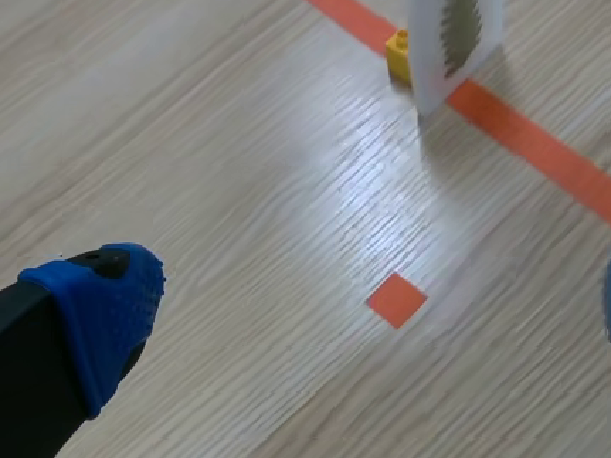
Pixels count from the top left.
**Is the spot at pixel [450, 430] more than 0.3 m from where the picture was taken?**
No.

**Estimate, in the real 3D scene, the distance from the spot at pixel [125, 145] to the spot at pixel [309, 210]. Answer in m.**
0.11

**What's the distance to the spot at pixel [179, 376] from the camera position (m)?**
0.25

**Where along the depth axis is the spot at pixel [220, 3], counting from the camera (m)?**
0.34

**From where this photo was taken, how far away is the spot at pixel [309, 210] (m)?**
0.27

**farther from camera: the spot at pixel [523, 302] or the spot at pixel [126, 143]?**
spot at pixel [126, 143]

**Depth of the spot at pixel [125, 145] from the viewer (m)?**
0.31

